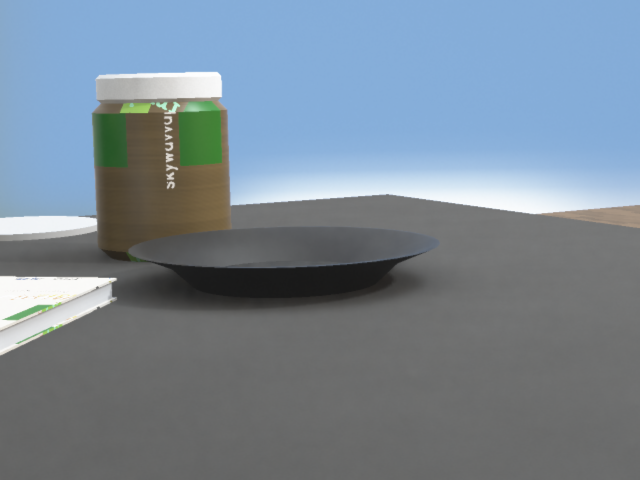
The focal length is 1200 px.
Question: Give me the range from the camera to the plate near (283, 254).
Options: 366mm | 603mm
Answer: 603mm

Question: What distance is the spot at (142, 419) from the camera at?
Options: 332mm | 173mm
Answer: 332mm

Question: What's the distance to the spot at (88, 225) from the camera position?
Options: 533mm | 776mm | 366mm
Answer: 776mm

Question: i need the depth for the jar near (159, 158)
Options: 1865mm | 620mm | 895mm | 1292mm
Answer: 620mm

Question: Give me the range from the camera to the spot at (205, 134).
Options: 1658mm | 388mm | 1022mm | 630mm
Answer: 630mm

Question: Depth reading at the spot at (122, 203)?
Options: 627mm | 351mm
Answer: 627mm

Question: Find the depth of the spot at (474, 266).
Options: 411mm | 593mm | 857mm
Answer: 593mm

